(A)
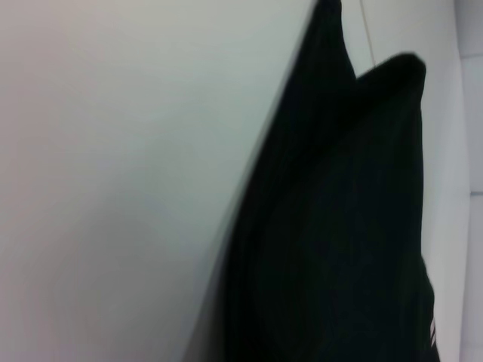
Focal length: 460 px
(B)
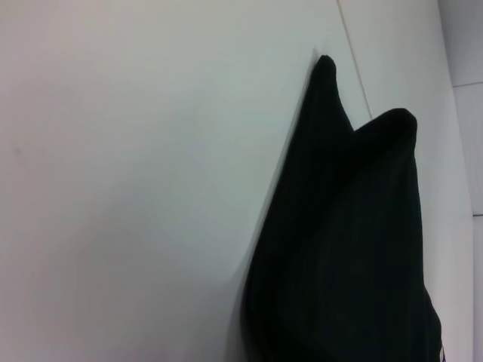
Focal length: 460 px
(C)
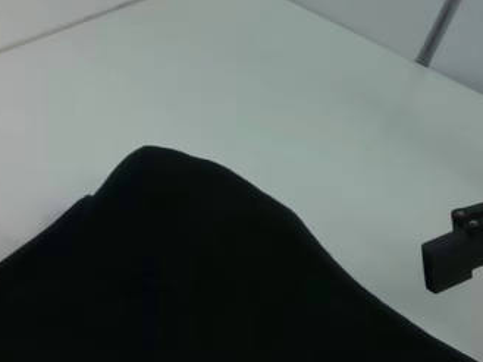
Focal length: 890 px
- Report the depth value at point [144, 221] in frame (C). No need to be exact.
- It's roughly 410 mm from the lens.
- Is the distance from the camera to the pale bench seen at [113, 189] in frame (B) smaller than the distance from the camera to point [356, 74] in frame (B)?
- Yes
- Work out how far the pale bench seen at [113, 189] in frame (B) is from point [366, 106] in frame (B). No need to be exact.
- That's roughly 285 mm.
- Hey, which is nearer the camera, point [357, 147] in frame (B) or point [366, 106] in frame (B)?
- point [357, 147] in frame (B)
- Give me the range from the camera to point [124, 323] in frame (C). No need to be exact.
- Close to 355 mm.
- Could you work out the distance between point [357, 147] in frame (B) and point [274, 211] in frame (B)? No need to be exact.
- That's roughly 86 mm.
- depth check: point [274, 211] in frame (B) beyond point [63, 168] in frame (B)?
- Yes
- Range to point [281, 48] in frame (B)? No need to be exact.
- That's 236 mm.
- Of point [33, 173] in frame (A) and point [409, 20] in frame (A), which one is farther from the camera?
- Point [409, 20] in frame (A) is the more distant one.
